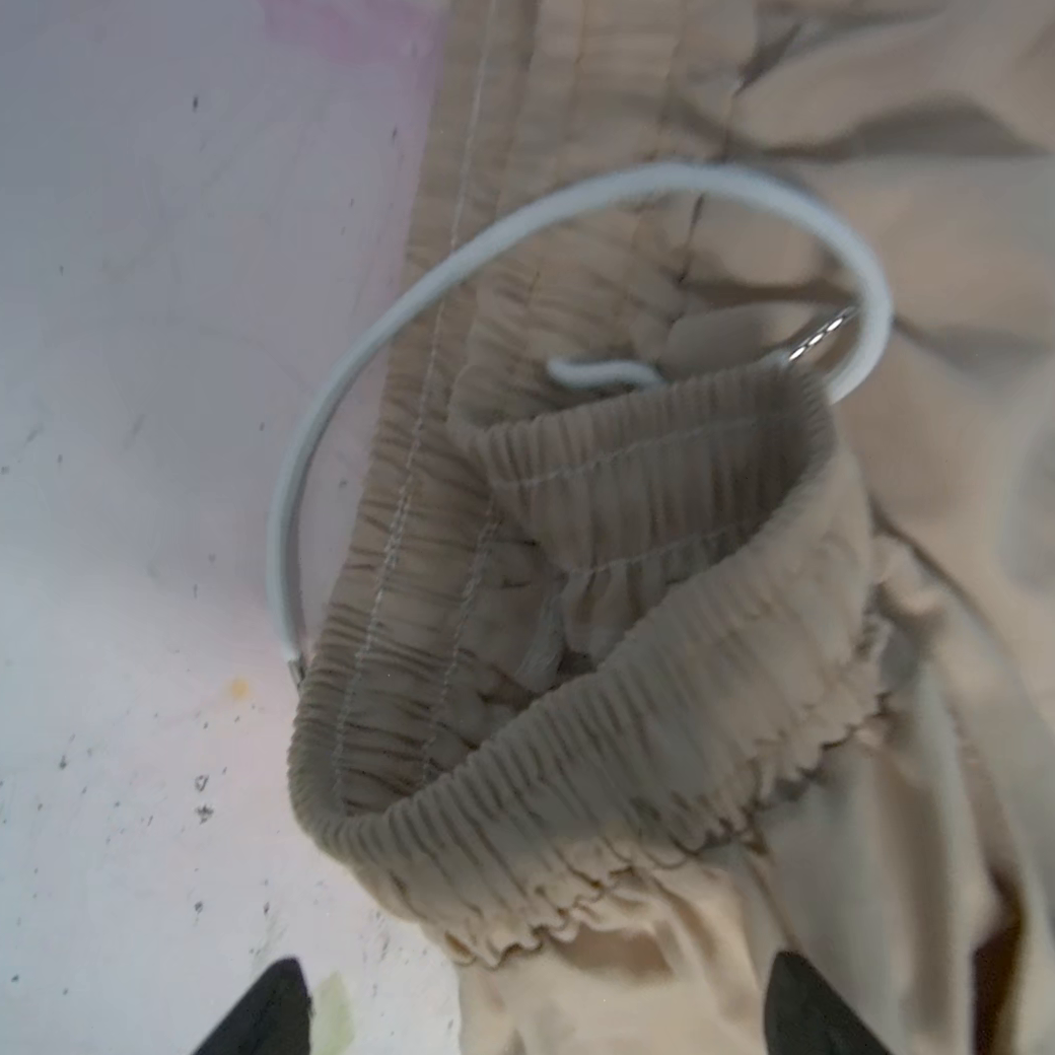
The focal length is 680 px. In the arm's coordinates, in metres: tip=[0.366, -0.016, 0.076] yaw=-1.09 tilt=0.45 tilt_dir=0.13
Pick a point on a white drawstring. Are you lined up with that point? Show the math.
White drawstring: pixel (750, 187)
Where the gripper would land: (507, 912)
Gap right in the image: about 0.055 m
Gap up in the image: about 0.126 m
Image right, in the arm's axes = (cos(yaw), sin(yaw)) = (cos(-1.09), sin(-1.09)) = (0.462, -0.887)
Image up, in the arm's axes = (-sin(yaw), cos(yaw)) = (0.887, 0.462)
Move = gap right * image right + gap up * image up = 0.055 * (0.462, -0.887) + 0.126 * (0.887, 0.462) = (0.137, 0.009) m
New position = tip + move = (0.366, -0.016) + (0.137, 0.009) = (0.503, -0.007) m
Length of the move = sqrt(0.137^2 + 0.009^2) = 0.137 m
Lined up (within 0.02 m)? 0.137 >= 0.02, so no
